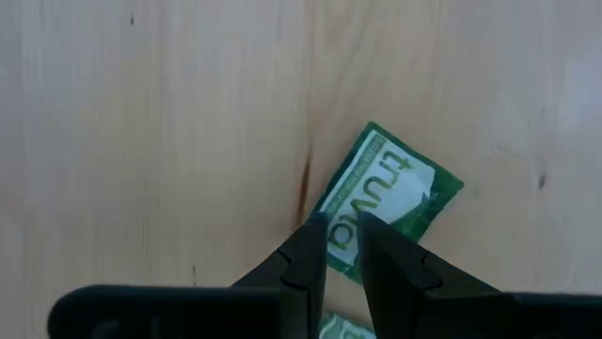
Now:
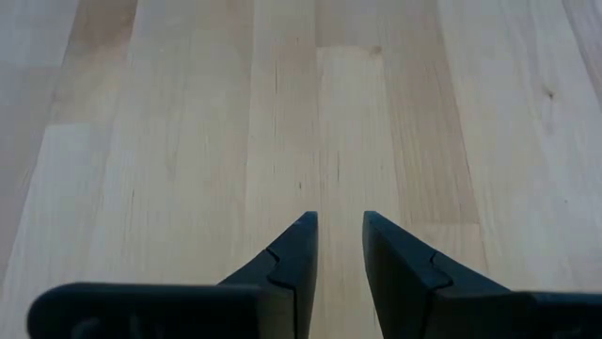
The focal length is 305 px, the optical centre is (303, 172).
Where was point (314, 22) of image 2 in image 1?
out of view
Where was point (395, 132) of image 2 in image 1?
out of view
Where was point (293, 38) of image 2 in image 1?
out of view
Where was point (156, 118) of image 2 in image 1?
out of view
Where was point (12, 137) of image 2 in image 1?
out of view
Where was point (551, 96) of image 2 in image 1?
out of view
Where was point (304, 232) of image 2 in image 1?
on the gripper
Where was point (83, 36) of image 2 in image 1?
out of view
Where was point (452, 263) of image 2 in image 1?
on the gripper
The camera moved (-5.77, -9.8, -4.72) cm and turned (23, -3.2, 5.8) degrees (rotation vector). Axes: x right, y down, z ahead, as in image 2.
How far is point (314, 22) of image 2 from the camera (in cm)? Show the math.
In image 1: out of view, so can't triangulate
Depth by eye ≈ 23.5 cm
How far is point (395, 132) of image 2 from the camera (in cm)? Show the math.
In image 1: out of view, so can't triangulate
Depth by eye ≈ 20.5 cm
